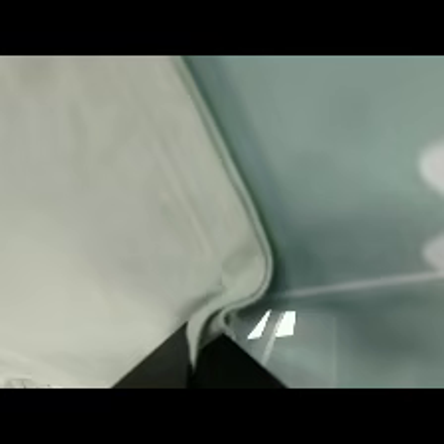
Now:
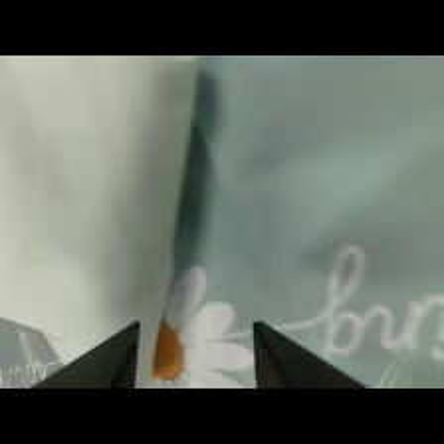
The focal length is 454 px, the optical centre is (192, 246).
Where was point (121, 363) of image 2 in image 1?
on the gripper
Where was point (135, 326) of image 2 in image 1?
on the gripper
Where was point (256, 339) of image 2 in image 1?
on the gripper
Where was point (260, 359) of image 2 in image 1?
on the gripper
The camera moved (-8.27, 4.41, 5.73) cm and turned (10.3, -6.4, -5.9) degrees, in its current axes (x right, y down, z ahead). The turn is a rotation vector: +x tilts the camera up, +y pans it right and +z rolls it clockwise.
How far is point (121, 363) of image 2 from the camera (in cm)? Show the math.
Match in image 1: it moves with the camera, so can't triangulate
Estimated depth ≈ 16.0 cm
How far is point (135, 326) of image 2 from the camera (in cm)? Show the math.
Match in image 1: it moves with the camera, so can't triangulate
Estimated depth ≈ 18.7 cm
